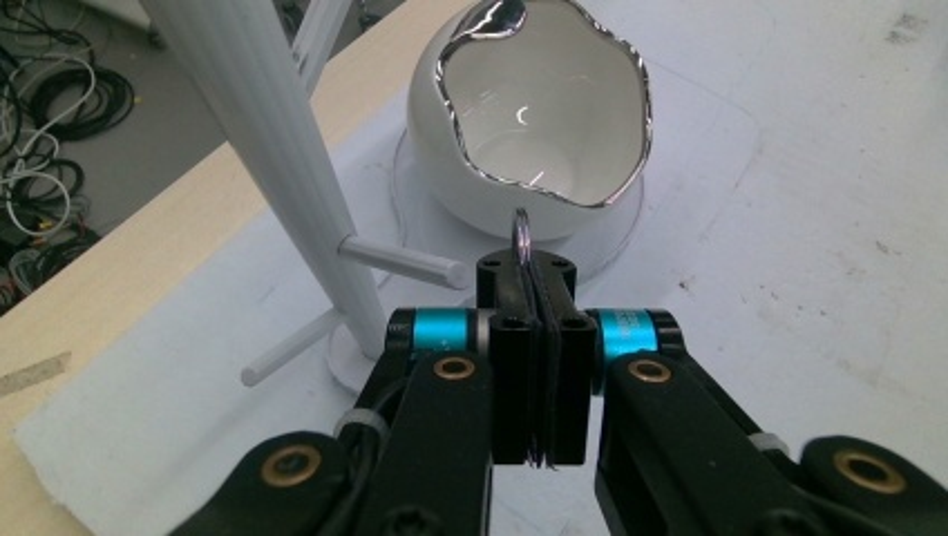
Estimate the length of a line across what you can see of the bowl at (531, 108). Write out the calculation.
True span ≈ 13.5 cm
Edges: (408, 120), (649, 120)
Span in the image = 649 − 408 = 241 px
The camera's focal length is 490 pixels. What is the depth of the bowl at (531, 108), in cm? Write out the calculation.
Distance = focal length × true span / span in the image = 490 × 13.5 / 241 = 27.4 cm
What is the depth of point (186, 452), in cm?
25.3
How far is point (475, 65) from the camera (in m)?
0.260
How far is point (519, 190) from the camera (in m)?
0.223
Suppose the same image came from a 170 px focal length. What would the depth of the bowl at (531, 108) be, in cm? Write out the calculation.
Distance = focal length × true span / span in the image = 170 × 13.5 / 241 = 9.5 cm
